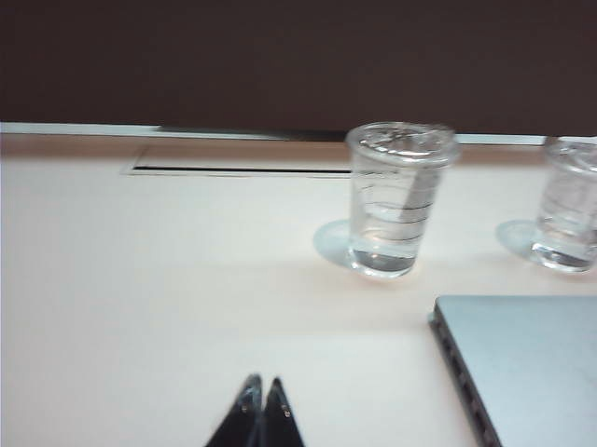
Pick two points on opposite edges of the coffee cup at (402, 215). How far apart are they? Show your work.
Real size: about 14.3 cm
Opposite edges: (402, 122), (402, 275)
Size in the image = 275 - 122 = 153 px
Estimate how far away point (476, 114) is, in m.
0.71
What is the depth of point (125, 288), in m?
0.37
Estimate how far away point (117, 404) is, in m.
0.27
